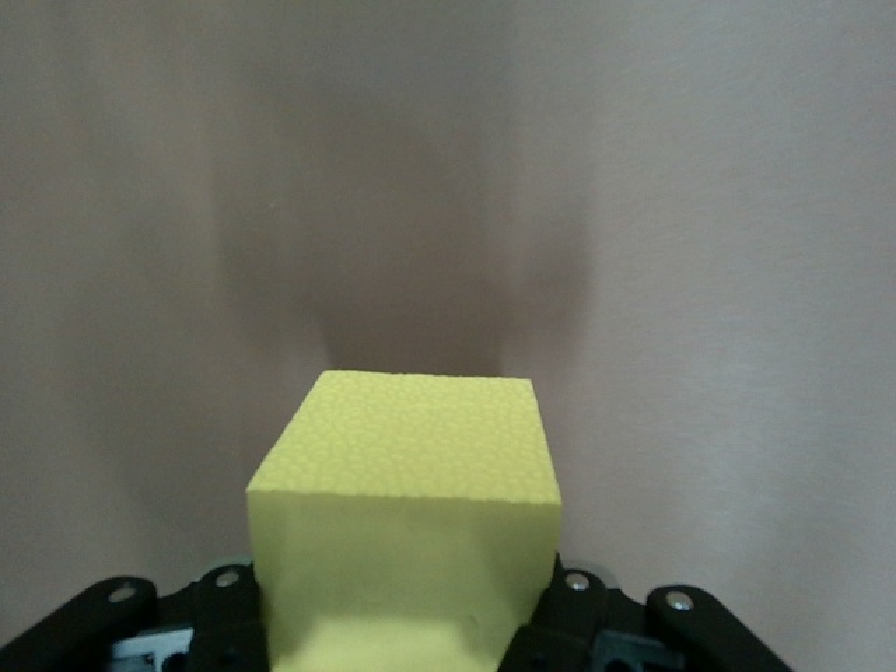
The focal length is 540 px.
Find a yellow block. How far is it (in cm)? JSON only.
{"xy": [406, 496], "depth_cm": 10.3}
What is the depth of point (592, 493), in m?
0.216
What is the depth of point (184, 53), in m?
0.215
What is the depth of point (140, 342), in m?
0.251
